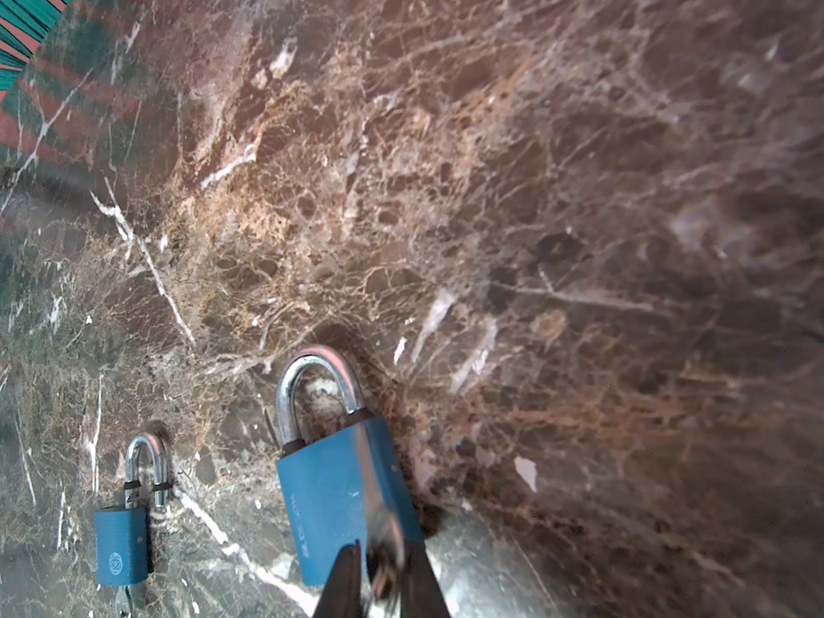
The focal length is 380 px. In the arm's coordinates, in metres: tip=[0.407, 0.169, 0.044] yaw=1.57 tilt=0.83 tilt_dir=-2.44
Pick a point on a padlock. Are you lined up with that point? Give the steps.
Padlock: pixel (318, 468)
Spot straight below the gripper: (393, 551)
Gap right in the image ≈ -0.027 m
Gap up in the image ≈ 0.018 m
Image right, in the arm's axes = (cos(yaw), sin(yaw)) = (cos(1.57), sin(1.57)) = (0.001, 1.000)
Image up, in the arm's axes = (-sin(yaw), cos(yaw)) = (-1.000, 0.001)
Move = gap right × image right + gap up × image up = -0.027 × (0.001, 1.000) + 0.018 × (-1.000, 0.001) = (-0.018, -0.027) m
Target = tip + move = (0.407, 0.169) + (-0.018, -0.027) = (0.389, 0.142) m
Length of the move = √((-0.018)² + (-0.027)²) = 0.032 m
Lined up (within 0.02 m)? 0.032 ≥ 0.02, so no
